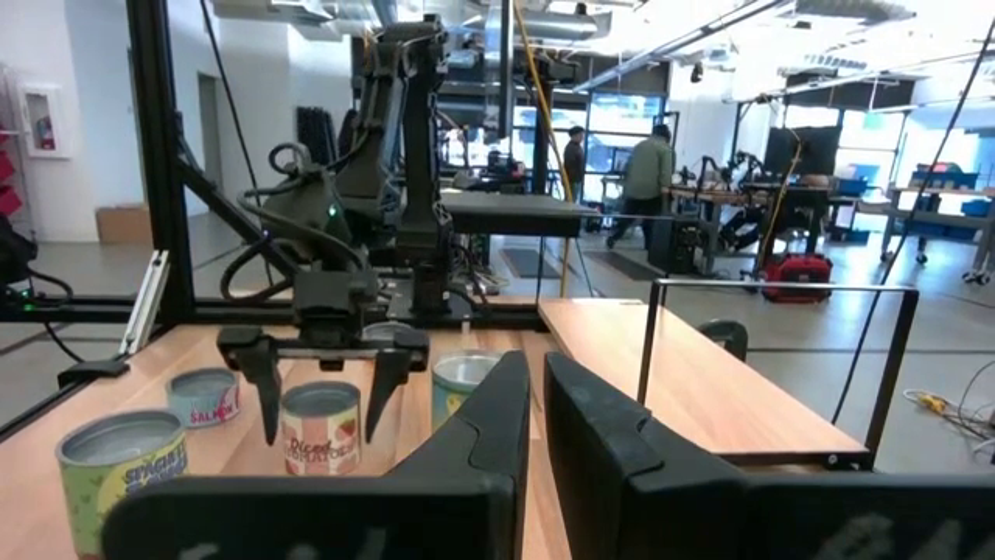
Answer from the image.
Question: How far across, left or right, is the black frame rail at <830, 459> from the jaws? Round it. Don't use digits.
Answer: Right twenty-six centimetres.

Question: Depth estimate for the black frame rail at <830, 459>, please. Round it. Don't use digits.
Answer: Forty centimetres.

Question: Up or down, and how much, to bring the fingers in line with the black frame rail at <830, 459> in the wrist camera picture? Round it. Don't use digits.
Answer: Down twenty-two centimetres.

